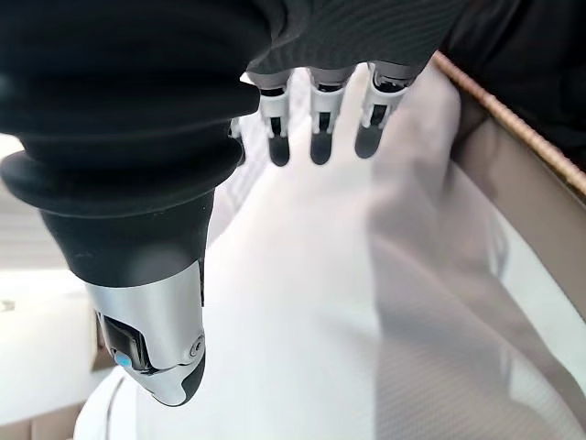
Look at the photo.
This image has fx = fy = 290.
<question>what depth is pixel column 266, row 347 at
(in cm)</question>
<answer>27.4</answer>
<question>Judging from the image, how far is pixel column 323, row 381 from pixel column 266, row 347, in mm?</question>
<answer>64</answer>
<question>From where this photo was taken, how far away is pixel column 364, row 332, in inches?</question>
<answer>9.0</answer>
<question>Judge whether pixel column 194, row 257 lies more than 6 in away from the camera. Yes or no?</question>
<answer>No</answer>
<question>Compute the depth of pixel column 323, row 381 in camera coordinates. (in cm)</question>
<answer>23.4</answer>
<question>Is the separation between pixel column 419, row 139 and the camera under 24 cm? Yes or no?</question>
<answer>No</answer>
